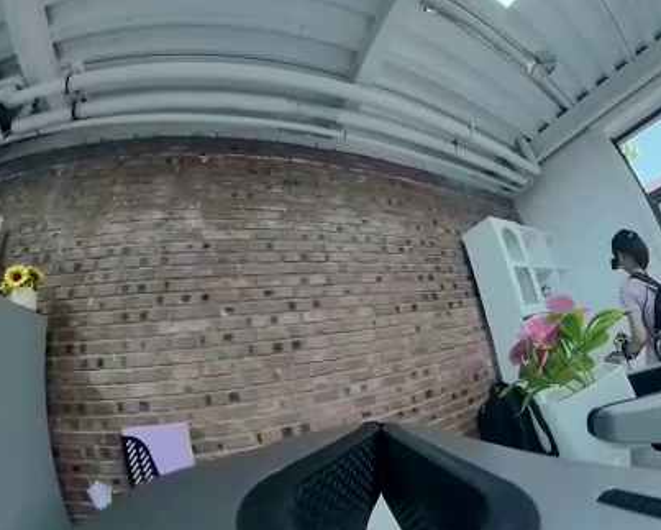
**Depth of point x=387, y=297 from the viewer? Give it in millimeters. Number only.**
1281

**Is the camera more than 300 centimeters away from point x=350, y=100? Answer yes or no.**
no

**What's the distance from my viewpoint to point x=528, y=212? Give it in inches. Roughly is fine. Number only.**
84

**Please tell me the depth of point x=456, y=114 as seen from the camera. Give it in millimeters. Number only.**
1810

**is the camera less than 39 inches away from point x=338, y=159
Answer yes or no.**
no

